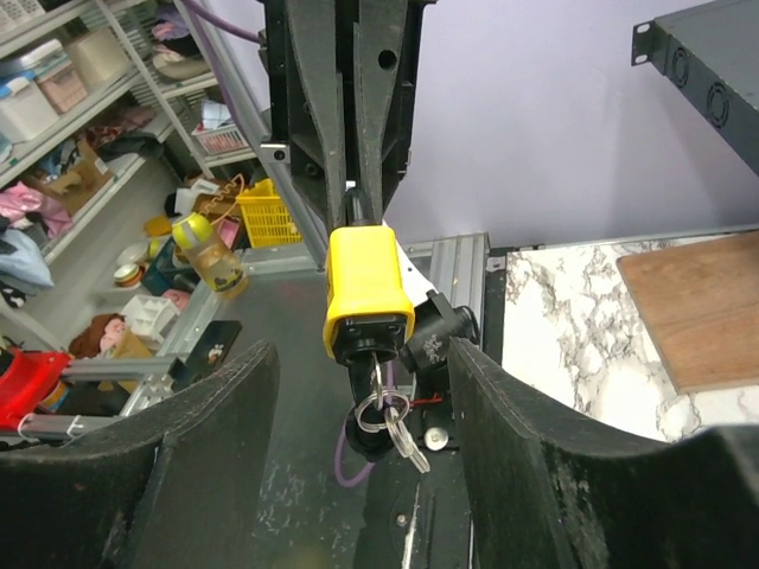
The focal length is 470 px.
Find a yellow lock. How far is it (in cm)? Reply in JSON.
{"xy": [364, 283], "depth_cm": 14.6}
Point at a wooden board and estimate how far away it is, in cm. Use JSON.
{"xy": [694, 293], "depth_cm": 58.9}
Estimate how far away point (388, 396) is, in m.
0.158
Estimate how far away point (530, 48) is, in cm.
57.1
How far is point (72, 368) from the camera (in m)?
0.859
